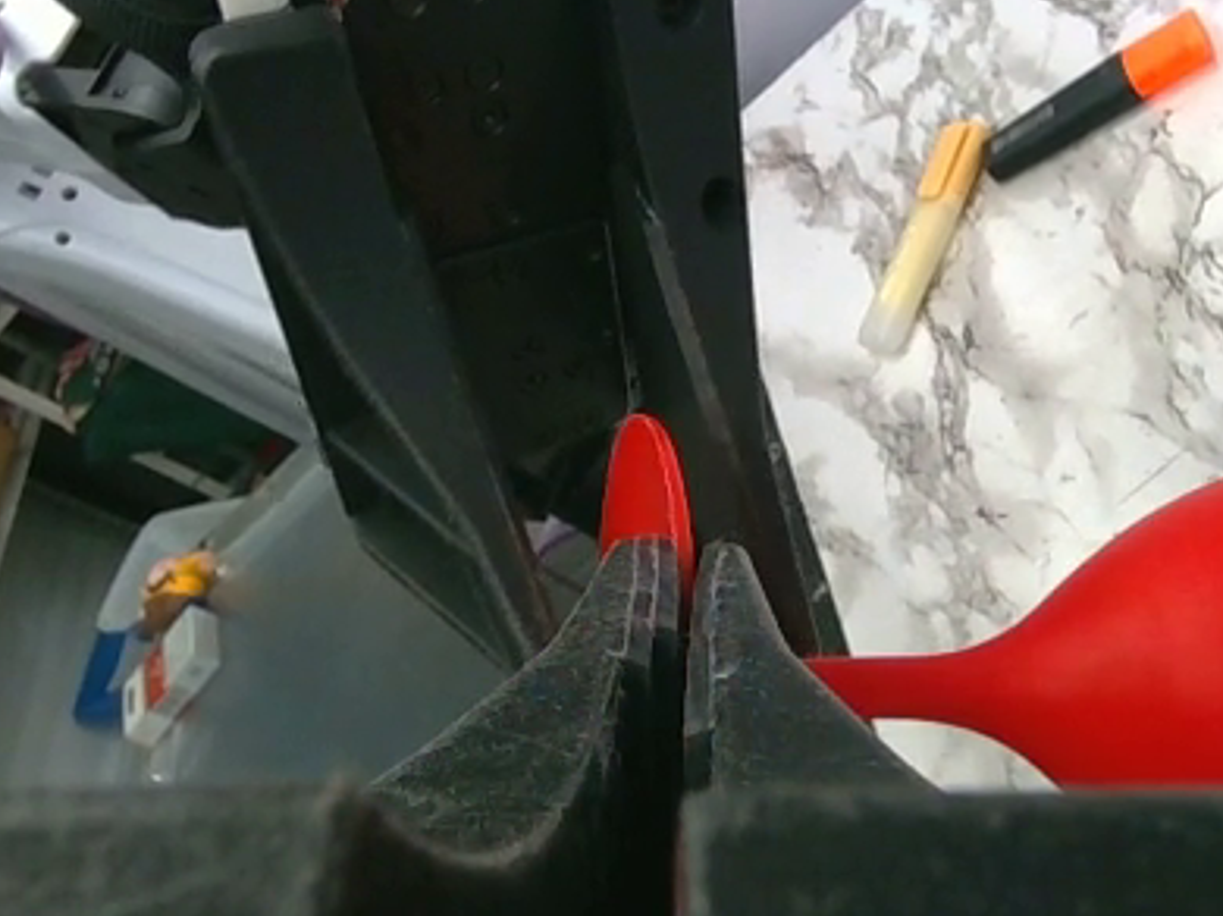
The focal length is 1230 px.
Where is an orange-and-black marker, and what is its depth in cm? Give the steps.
Pixel: (1161, 58)
Edges: (988, 165), (1205, 33)
Apparent size = sqrt((1205 - 988)**2 + (165 - 33)**2) = 254 px
Actual size ~ 10.4 cm
Distance = focal length * actual size / apparent size = 1230 * 10.4 / 254 = 50.4 cm
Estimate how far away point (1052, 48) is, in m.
0.578
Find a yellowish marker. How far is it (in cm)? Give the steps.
Pixel: (954, 167)
Edges: (879, 351), (972, 122)
Apparent size = sqrt((972 - 879)**2 + (351 - 122)**2) = 247 px
Actual size ~ 11.6 cm
Distance = focal length * actual size / apparent size = 1230 * 11.6 / 247 = 57.8 cm
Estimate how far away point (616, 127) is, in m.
0.204
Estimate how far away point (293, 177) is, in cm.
17.8
